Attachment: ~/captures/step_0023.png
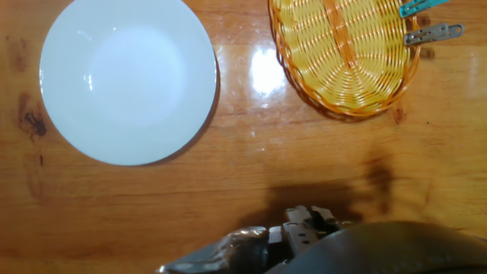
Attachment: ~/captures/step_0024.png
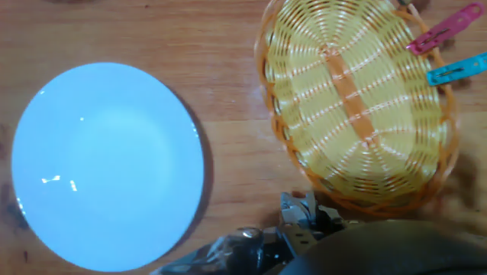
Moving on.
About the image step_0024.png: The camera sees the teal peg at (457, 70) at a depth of 11 inches.
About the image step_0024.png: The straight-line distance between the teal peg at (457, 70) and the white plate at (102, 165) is 14 inches.
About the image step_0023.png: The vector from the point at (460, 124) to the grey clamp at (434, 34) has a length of 5 inches.
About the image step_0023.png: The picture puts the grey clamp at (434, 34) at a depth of 13 inches.
